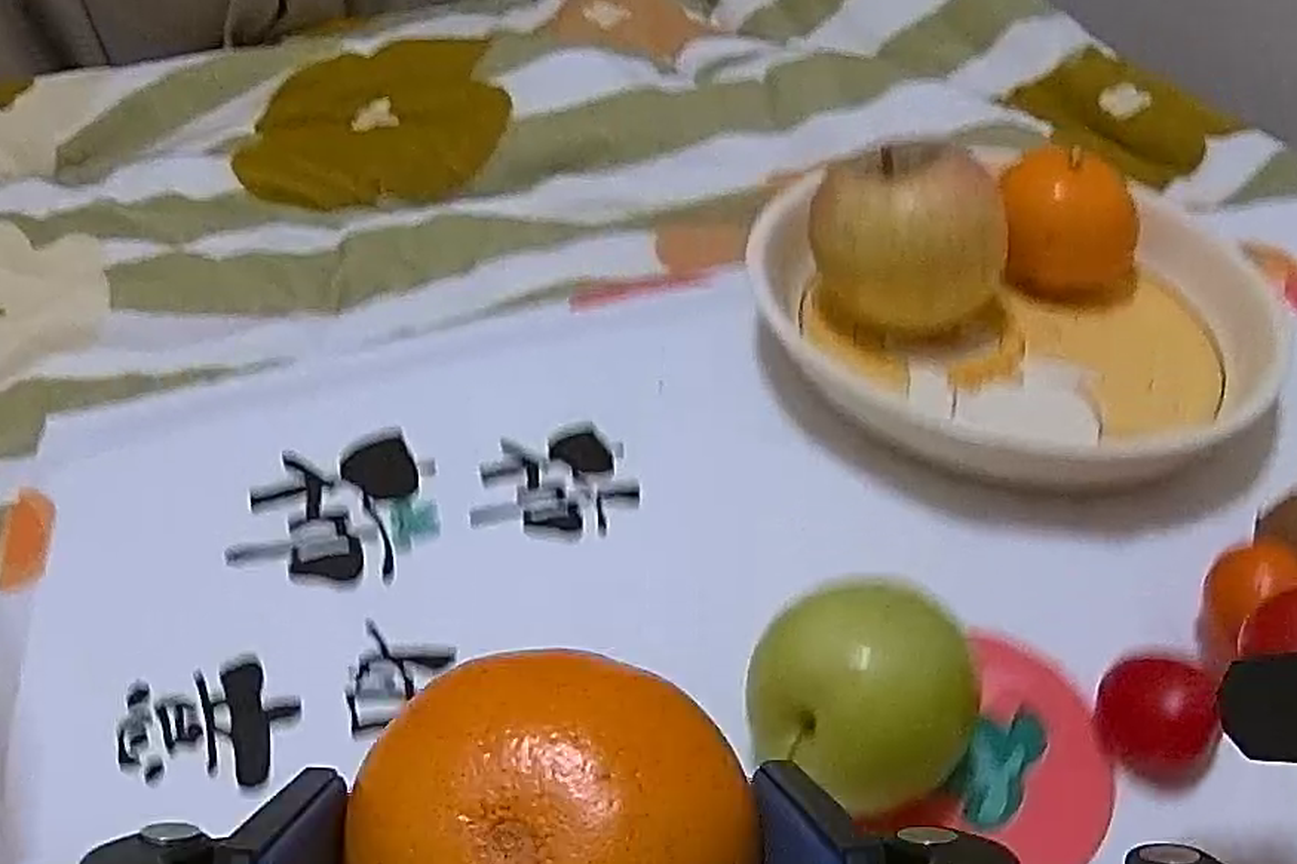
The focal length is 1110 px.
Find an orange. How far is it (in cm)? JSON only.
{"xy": [554, 823], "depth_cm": 12.7}
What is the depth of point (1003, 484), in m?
0.331
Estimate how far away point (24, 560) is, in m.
0.351
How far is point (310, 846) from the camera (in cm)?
12.9
